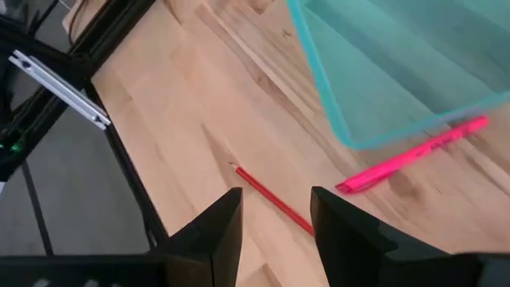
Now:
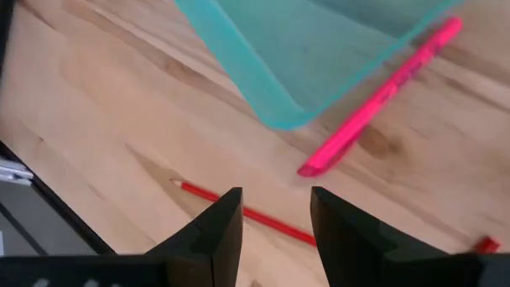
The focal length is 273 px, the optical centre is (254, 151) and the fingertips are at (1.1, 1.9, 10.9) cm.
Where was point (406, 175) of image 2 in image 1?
[416, 216]
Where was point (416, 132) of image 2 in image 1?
[434, 187]
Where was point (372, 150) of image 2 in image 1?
[396, 190]
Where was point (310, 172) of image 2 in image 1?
[344, 190]
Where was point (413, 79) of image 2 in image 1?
[443, 148]
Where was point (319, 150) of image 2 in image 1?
[356, 176]
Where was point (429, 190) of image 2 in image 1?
[431, 232]
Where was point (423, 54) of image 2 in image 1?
[455, 133]
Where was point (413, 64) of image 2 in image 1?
[446, 137]
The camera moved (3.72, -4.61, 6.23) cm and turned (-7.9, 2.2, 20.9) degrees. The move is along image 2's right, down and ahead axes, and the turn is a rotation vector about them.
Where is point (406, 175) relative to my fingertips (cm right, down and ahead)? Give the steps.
In image 1: (416, 216)
Lens distortion: small
Without the rotation = (416, 216) rotated by (7.9, -2.2, -20.9) degrees = (406, 119)
Parallax in y = 119 - 175 = -56 px
Pixels from centre = 119 - 151 = -32 px
Depth = (focal length * move down - pixels from centre * move ahead) / parallax = (273 * (-4.61) - (-32) * 6.23) / (-56) = (-1258.53 - (-199.36)) / (-56) = -1059.17 / (-56) = 18.9 cm
Right of the camera = (x - centre x) * depth / focal length = (406 - 254) * 18.9 / 273 = 10.5 cm
Down from the camera = (y - centre y) * depth / focal length = (175 - 151) * 18.9 / 273 = 1.7 cm
Offset = (right, down, depth) - fingertips = (10.5, 1.7, 18.9) - (1.1, 1.9, 10.9) = (9.4, -0.2, 8.0) cm
Between the fingers? no
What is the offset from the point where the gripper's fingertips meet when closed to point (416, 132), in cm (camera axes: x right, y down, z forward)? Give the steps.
In image 1: (434, 187)
Lens distortion: small
Without the rotation = (434, 187) rotated by (7.9, -2.2, -20.9) degrees = (415, 86)
Parallax in y = 86 - 132 = -46 px
Pixels from centre = 86 - 151 = -65 px
Depth = (focal length * move down - pixels from centre * move ahead) / parallax = (273 * (-4.61) - (-65) * 6.23) / (-46) = (-1258.53 - (-404.95)) / (-46) = -853.58 / (-46) = 18.6 cm
Right of the camera = (x - centre x) * depth / focal length = (416 - 254) * 18.6 / 273 = 11.0 cm
Down from the camera = (y - centre y) * depth / focal length = (132 - 151) * 18.6 / 273 = -1.3 cm
Offset = (right, down, depth) - fingertips = (11.0, -1.3, 18.6) - (1.1, 1.9, 10.9) = (9.9, -3.2, 7.7) cm
Between the fingers? no
